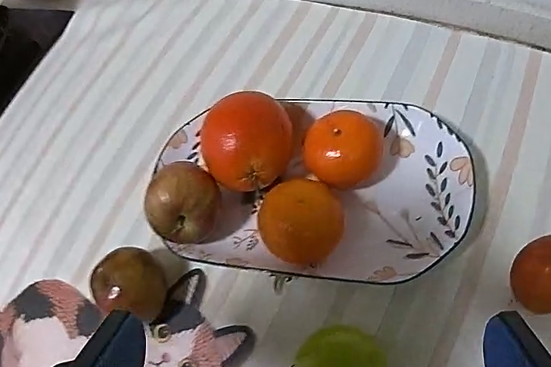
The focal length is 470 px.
> Does the width of the orange at <300, 218> exceed 10 centimeters?
(a) Yes
(b) No
b
> dist the green fruit at <338, 362> to the orange at <300, 218>?
(a) 10.1 centimeters
(b) 6.4 centimeters
a
> Distance of the green fruit at <338, 362> from the lens?
(a) 15.7 centimeters
(b) 28.3 centimeters
b
